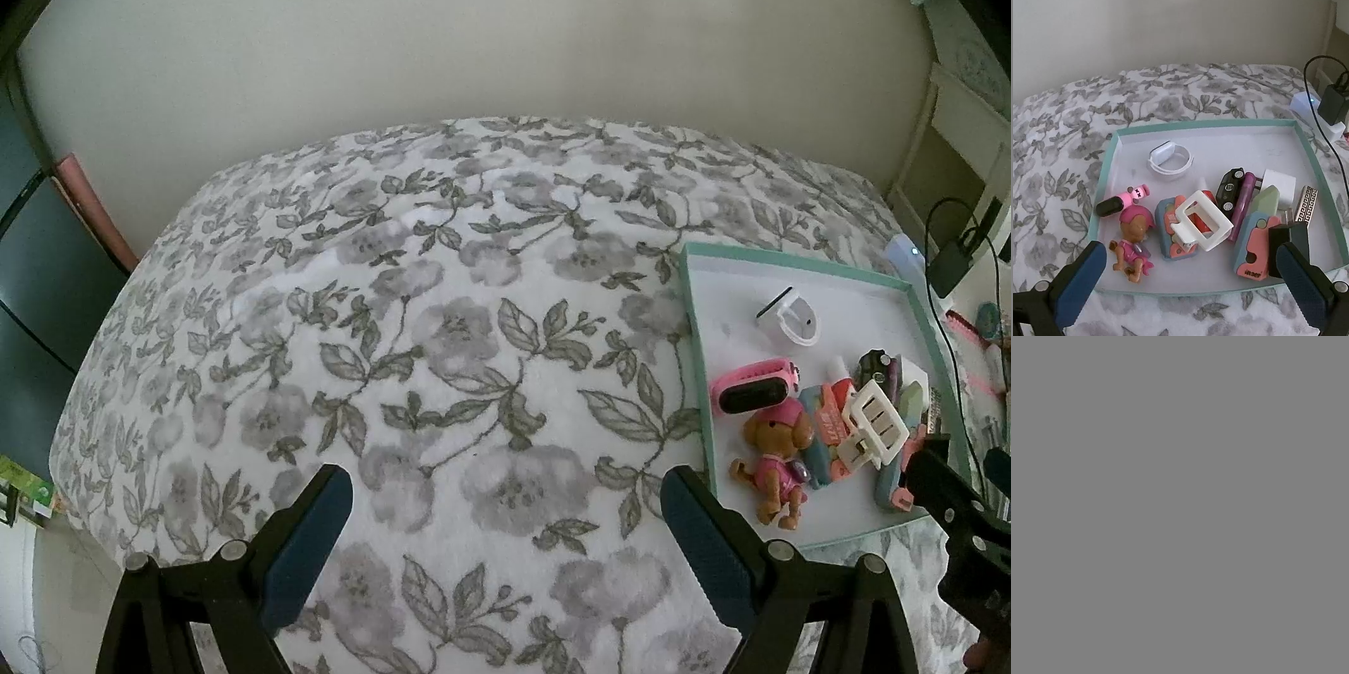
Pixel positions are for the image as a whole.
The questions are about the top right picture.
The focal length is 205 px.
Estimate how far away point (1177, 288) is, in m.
0.20
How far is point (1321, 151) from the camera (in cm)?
28.9
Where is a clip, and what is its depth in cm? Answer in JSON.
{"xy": [1202, 220], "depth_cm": 19.9}
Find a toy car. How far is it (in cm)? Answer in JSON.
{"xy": [1230, 188], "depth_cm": 22.5}
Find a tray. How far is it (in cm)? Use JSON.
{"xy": [1321, 179], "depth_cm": 23.6}
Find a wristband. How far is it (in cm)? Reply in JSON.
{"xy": [1170, 161], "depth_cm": 29.2}
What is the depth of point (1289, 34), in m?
0.41
